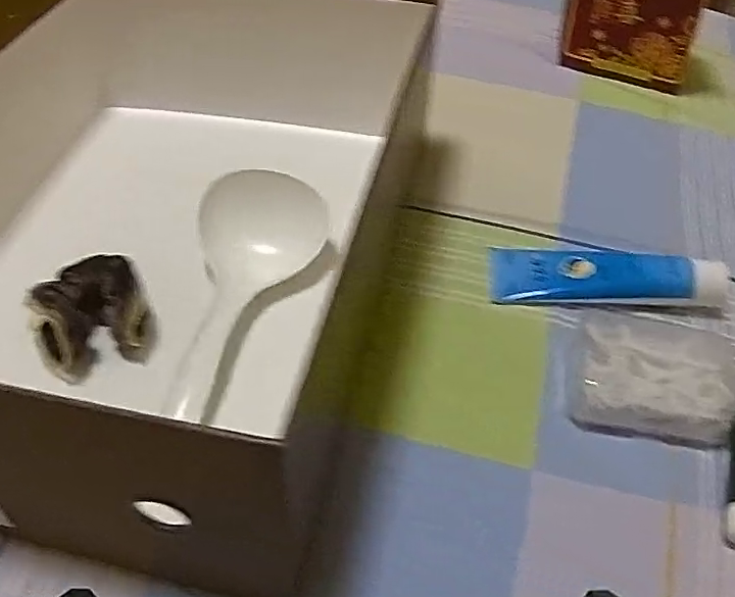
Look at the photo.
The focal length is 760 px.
- pixel (x=291, y=238) vs the checked table located at (x=457, y=581) depth delta (inches): 4.6
- sensor-to-pixel (x=152, y=547) distance (inches): 10.6
- distance camera to pixel (x=605, y=210) (inches): 18.9
- depth to pixel (x=275, y=284) (inches): 15.9
- pixel (x=228, y=392) camera depth (inches): 14.3
- depth at pixel (x=23, y=377) (inches): 14.4
